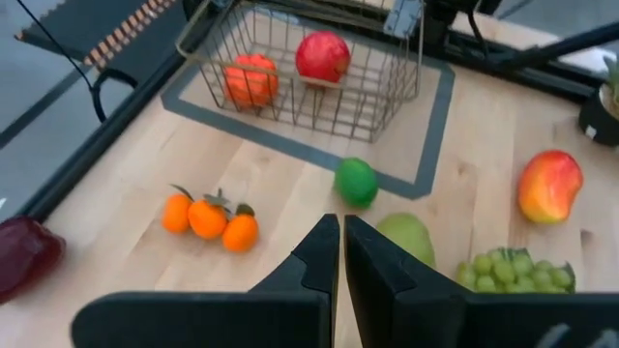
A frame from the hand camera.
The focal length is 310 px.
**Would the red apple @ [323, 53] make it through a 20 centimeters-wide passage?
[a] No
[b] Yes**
[b]

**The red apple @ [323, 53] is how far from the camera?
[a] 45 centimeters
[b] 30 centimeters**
[a]

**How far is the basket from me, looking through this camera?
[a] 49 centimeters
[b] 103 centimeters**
[a]

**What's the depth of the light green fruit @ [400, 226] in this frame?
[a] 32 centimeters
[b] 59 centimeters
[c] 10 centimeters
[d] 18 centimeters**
[a]

